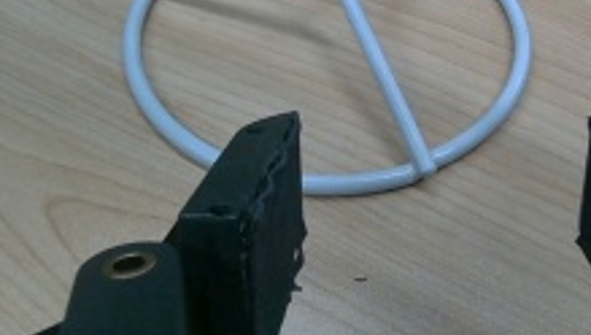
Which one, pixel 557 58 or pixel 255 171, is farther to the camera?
pixel 557 58

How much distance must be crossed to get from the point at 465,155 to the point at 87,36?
0.129m

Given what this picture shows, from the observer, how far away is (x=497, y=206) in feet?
0.524

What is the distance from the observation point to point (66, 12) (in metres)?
0.211

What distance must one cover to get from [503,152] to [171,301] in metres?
0.130

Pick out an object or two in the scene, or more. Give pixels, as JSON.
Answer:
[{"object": "base ring", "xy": [327, 52]}]

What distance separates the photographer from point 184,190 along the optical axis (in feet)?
0.552

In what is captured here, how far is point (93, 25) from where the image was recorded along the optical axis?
0.207m

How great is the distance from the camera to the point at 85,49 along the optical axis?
0.657 ft

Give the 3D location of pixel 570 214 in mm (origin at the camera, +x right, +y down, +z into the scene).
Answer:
(77, 14, 157)

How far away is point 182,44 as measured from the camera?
7.87 inches

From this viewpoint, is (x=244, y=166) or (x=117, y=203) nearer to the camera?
(x=244, y=166)

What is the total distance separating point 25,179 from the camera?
17.3cm

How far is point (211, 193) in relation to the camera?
0.078 metres

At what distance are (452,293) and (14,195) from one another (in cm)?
11.8

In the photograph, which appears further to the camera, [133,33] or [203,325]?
[133,33]

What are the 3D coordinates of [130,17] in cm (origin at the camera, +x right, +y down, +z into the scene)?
(-5.4, -5.0, 20.3)

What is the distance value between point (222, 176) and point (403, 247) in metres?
0.084
